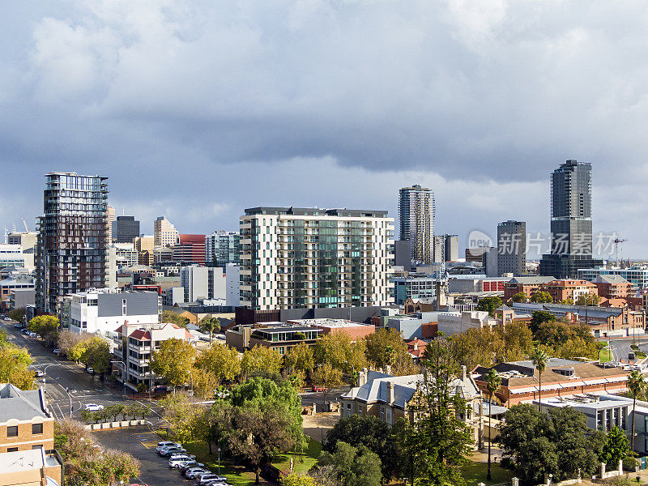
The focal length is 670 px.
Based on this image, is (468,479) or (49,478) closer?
(49,478)

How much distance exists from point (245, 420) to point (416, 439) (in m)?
21.0

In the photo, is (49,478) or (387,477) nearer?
(49,478)

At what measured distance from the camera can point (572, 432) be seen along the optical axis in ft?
256

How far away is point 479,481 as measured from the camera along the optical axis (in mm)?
78562

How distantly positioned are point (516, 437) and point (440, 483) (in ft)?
46.9

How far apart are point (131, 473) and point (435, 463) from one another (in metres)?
31.5

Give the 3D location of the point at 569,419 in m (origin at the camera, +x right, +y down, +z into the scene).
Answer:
(29.08, 21.01, 79.06)

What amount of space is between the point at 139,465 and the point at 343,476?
25279 millimetres

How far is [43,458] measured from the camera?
6612 cm

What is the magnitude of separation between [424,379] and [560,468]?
64.9 feet

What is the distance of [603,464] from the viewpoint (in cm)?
7981

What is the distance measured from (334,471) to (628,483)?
33762 millimetres

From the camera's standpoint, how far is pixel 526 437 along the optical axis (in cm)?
7775

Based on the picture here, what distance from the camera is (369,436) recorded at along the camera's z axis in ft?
255

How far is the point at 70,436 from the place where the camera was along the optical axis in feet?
255

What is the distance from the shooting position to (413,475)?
231 ft

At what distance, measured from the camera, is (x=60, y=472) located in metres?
66.8

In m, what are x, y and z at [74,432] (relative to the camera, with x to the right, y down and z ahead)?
(-29.40, 22.26, 78.38)

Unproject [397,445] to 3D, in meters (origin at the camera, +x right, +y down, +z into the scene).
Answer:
(8.50, 23.42, 77.19)

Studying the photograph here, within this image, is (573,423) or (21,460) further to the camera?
(573,423)
